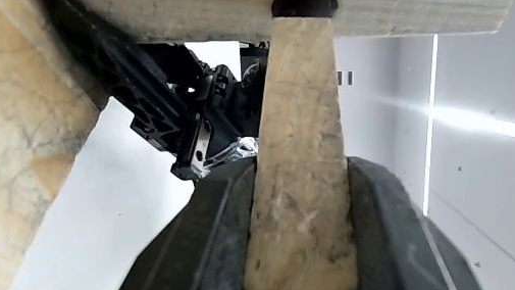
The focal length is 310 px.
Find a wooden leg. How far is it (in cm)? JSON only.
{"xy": [300, 270], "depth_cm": 7.6}
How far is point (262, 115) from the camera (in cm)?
9.9
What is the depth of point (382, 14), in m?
0.137
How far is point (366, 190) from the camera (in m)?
0.074
